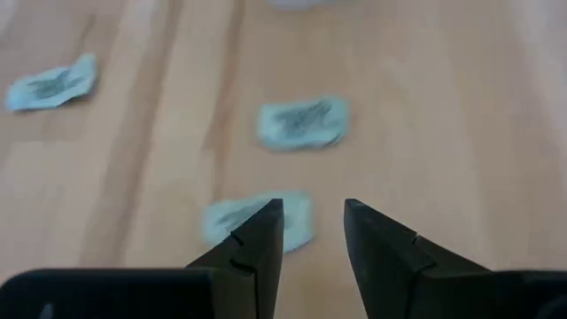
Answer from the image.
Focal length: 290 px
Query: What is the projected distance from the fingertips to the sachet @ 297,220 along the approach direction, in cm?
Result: 3.4
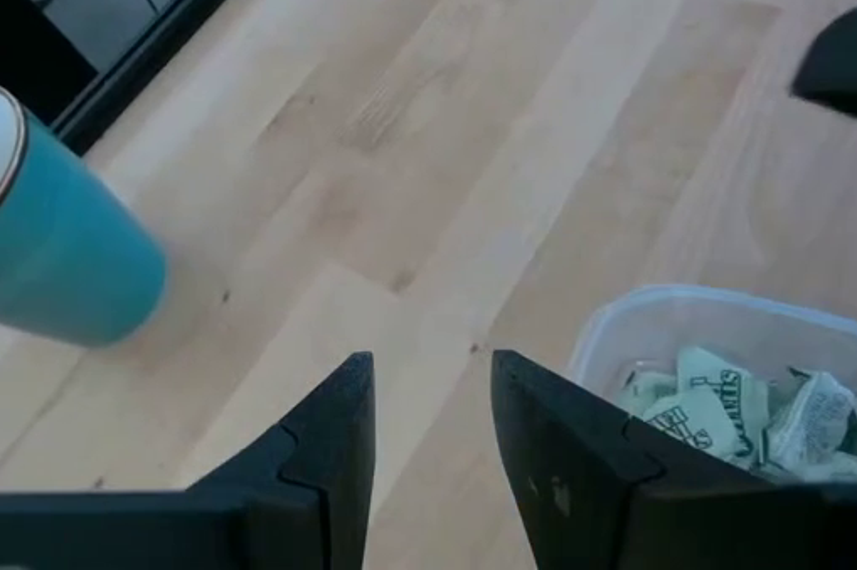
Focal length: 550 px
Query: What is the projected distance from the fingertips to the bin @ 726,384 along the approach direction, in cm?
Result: 9.7
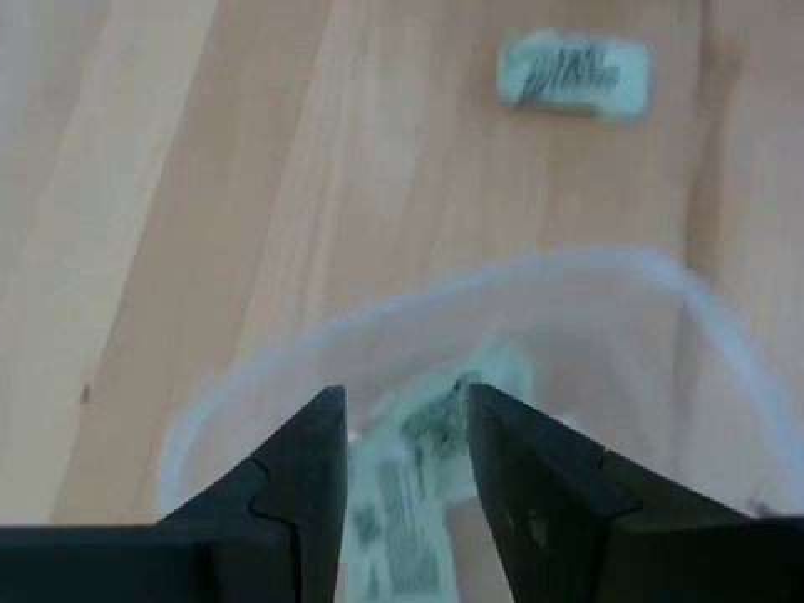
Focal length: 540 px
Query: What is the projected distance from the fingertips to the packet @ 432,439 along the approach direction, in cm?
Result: 4.5
